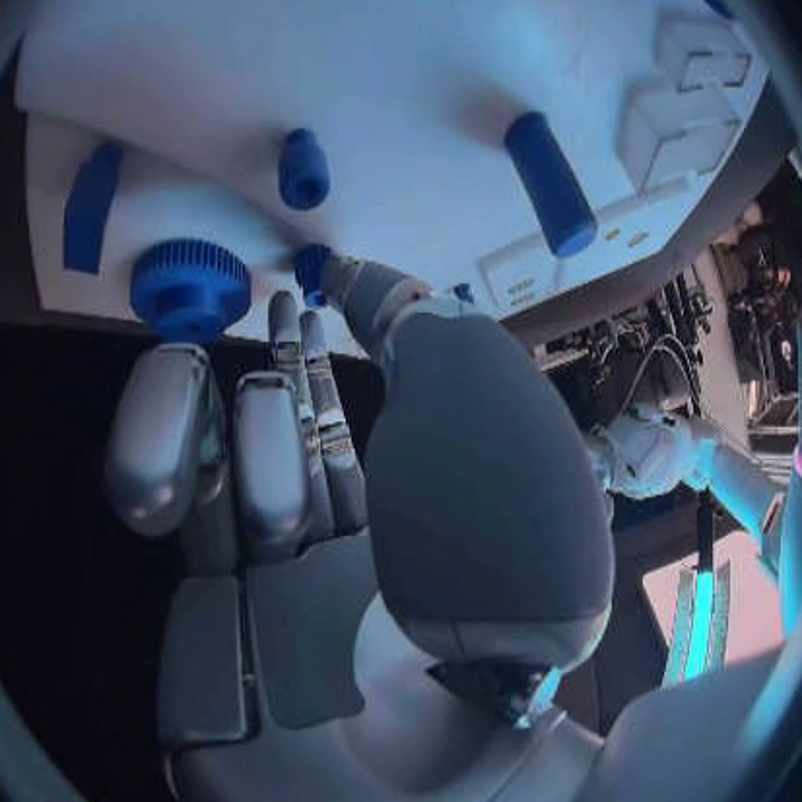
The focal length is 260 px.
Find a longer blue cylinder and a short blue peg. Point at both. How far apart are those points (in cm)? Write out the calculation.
Longer blue cylinder: at (550, 179), depth: about 6.0 cm
Short blue peg: at (303, 169), depth: about 5.4 cm
Difference across the image: about 7.0 cm
Depth difference = 6.0 - 5.4 = 0.6 cm
Straight-line distance = sqrt(difference across the image^2 + depth difference^2) = sqrt(7.0^2 + 0.6^2) = 7.0 cm
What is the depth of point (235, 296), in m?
0.114
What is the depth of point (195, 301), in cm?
9.7
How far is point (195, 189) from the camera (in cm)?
6.3
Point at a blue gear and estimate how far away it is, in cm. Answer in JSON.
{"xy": [185, 286], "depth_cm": 9.4}
